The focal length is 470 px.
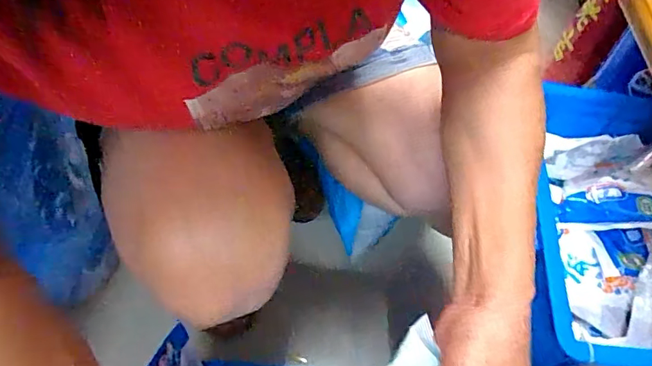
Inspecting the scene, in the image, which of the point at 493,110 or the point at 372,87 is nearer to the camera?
the point at 493,110

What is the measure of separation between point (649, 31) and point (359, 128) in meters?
0.279

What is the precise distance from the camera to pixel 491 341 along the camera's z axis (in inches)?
10.96

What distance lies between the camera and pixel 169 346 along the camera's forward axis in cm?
38.8

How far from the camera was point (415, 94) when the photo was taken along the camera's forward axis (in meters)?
0.463

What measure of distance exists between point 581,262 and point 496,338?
10.66 inches

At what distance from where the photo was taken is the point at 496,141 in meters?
0.334

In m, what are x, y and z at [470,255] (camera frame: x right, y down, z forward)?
(0.099, 0.049, 0.323)

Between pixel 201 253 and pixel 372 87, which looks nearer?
pixel 201 253

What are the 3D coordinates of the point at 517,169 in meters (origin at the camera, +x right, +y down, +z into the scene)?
(0.135, -0.010, 0.327)

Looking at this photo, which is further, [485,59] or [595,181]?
[595,181]

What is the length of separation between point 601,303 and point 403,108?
27.9cm

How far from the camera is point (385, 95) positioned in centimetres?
47.5

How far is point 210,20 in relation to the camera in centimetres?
26.8

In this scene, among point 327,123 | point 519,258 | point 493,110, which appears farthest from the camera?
point 327,123

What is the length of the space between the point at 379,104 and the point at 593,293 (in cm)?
29.1

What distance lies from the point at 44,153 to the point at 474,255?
44.0cm

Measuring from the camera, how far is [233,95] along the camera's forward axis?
0.310 meters

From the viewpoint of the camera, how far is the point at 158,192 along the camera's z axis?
1.048 feet

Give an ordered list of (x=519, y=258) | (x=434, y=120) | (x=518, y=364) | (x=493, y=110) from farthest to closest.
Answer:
(x=434, y=120) → (x=493, y=110) → (x=519, y=258) → (x=518, y=364)

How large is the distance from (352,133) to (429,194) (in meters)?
0.107

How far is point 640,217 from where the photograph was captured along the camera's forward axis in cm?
48.1

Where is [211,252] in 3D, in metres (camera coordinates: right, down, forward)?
(-0.070, 0.042, 0.294)
